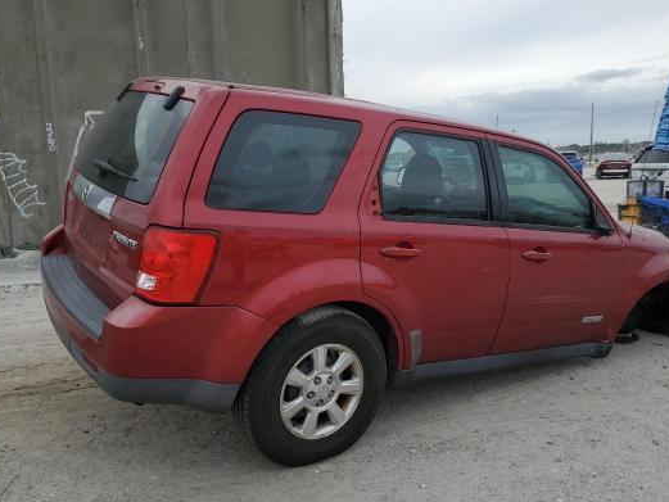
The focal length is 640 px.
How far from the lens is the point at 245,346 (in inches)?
109

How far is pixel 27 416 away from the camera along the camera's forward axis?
11.9ft

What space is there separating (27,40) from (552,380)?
753 centimetres

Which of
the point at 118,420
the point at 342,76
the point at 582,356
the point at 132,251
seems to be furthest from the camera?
the point at 342,76

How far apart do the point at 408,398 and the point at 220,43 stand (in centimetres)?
666

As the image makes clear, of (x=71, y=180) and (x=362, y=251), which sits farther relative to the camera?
(x=71, y=180)

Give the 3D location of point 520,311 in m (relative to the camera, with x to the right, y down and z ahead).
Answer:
(1.11, 0.36, 3.79)

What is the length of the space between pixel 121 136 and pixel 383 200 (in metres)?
1.36

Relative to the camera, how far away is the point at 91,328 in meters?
2.88

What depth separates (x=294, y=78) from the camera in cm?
961

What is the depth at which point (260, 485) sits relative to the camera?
9.63 feet

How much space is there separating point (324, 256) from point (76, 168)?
168 cm

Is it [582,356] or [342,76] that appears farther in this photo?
[342,76]

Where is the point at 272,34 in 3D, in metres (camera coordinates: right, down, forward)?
(-0.89, -3.15, 9.40)

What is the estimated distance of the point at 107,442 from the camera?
3.33 m

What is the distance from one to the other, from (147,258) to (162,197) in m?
0.26

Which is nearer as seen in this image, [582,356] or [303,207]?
[303,207]

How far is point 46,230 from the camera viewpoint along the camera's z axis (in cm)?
867

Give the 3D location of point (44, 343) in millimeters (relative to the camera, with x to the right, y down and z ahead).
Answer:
(-2220, 709, 4958)

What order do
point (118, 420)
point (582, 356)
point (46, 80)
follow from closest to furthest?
point (118, 420)
point (582, 356)
point (46, 80)

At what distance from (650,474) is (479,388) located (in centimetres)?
127

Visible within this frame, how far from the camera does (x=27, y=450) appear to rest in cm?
323

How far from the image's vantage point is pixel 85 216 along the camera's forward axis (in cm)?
339
